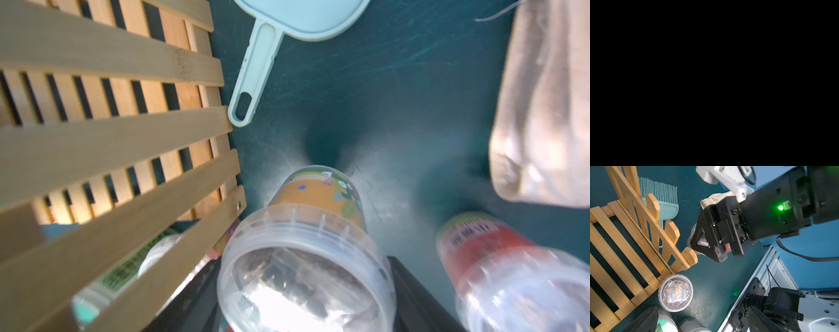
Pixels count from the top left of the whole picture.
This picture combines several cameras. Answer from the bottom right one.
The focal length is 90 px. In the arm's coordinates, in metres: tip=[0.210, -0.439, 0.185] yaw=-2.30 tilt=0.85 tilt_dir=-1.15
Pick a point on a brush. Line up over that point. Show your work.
Brush: pixel (668, 209)
Going straight down, the gripper lands at: (679, 296)
Gap right in the picture ≈ -0.036 m
Gap up in the picture ≈ 0.219 m
Picture right, in the arm's axes = (cos(yaw), sin(yaw)) = (cos(-2.30), sin(-2.30)) = (-0.666, -0.746)
Picture up, in the arm's axes = (-sin(yaw), cos(yaw)) = (0.746, -0.666)
Move = gap right × picture right + gap up × picture up = -0.036 × (-0.666, -0.746) + 0.219 × (0.746, -0.666) = (0.187, -0.119) m
Goal = tip + move = (0.210, -0.439) + (0.187, -0.119) = (0.397, -0.558) m
Length of the move = √(0.187² + (-0.119)²) = 0.222 m
Lined up to begin with (within 0.02 m)? 0.222 ≥ 0.02, so no
